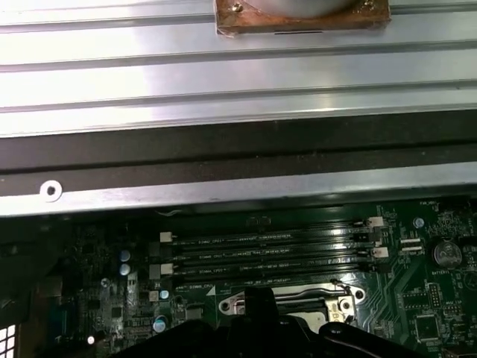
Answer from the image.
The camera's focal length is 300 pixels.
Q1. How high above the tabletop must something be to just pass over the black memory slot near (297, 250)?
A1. 2.8 centimetres

